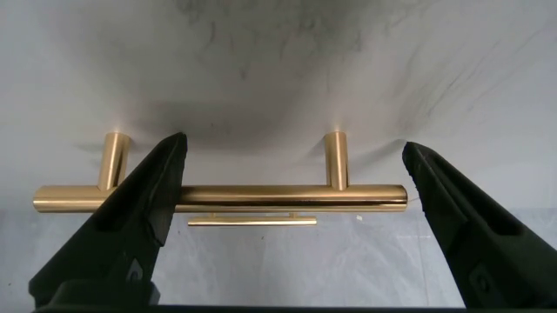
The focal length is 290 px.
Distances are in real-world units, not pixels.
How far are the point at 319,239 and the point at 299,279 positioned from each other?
0.08m

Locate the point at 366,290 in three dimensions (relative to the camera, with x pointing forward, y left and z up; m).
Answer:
(0.499, -0.159, -0.233)

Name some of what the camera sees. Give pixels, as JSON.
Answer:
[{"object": "handle bar", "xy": [225, 196]}]

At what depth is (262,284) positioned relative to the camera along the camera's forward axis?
494 mm

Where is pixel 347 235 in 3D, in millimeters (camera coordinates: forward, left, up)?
(522, -131, -142)

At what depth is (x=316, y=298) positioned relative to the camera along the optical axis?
1.611 ft

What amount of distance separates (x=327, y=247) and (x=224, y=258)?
7.29 inches

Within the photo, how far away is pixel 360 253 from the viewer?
51.5 cm

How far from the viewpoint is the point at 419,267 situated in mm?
515

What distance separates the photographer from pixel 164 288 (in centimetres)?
48.2

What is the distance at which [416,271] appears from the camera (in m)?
0.51

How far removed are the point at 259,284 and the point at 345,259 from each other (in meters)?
0.16

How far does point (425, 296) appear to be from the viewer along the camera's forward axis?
50.2 centimetres

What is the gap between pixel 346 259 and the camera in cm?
51.1

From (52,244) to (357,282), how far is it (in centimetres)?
54.2
